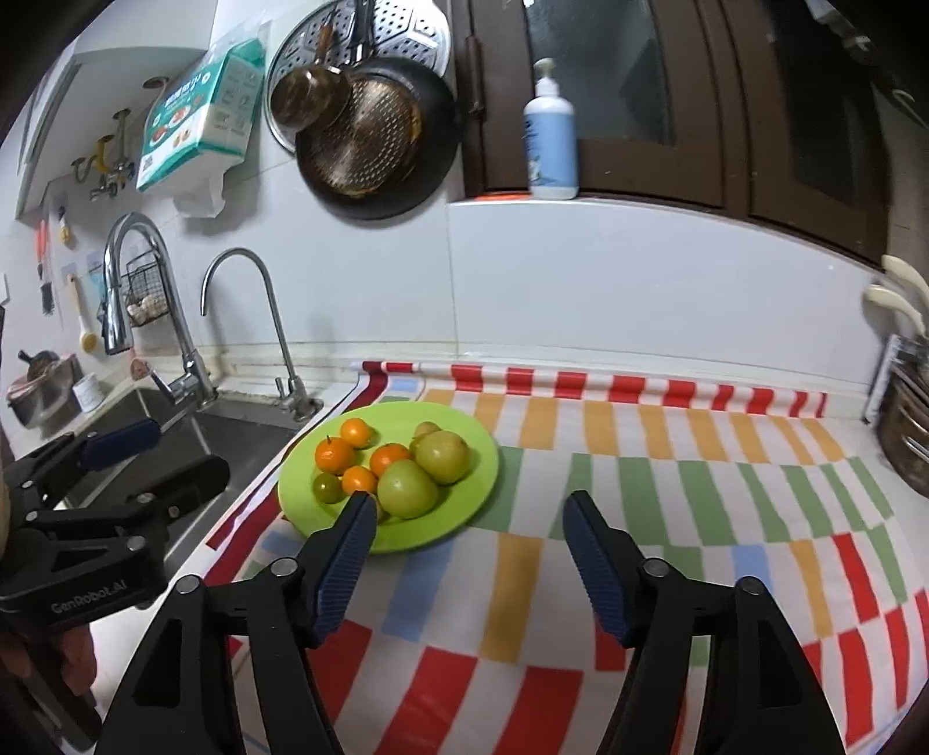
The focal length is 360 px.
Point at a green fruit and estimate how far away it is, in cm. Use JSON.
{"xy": [407, 493], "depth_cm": 27.4}
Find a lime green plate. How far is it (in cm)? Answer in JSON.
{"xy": [395, 420], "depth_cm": 41.6}
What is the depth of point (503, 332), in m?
0.458
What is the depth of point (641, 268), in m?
0.368
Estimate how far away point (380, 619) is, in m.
0.214
